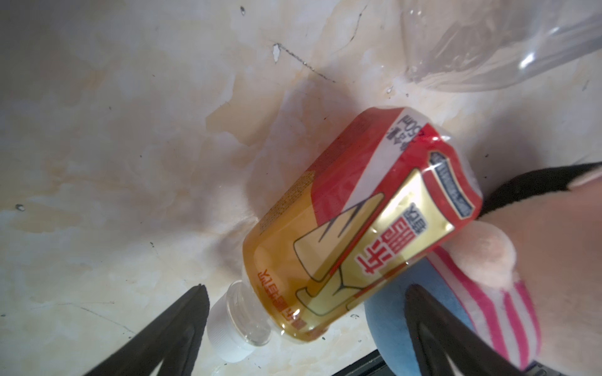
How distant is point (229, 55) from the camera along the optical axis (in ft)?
0.326

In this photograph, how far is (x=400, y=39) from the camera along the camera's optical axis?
11.2cm

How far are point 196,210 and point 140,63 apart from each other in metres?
0.071

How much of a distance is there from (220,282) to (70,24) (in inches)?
5.45

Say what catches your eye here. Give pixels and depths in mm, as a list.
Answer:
- white cap (228,328): 98 mm
- amber bottle (358,228): 77 mm

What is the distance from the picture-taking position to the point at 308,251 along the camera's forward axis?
81mm

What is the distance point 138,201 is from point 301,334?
0.103 metres

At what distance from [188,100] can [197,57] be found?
1.9 cm

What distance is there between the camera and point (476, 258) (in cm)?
9.7

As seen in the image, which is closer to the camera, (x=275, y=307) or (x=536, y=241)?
(x=275, y=307)

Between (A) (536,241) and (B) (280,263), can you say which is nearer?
(B) (280,263)

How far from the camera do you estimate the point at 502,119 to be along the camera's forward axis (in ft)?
0.459

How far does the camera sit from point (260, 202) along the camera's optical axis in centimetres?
12.6

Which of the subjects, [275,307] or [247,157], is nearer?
[275,307]

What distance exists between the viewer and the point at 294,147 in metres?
0.119

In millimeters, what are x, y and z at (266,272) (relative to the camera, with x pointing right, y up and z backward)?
(-15, -35, -84)

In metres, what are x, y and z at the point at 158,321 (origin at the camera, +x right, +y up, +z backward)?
(-0.049, -0.045, -0.071)

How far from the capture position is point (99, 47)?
0.089m
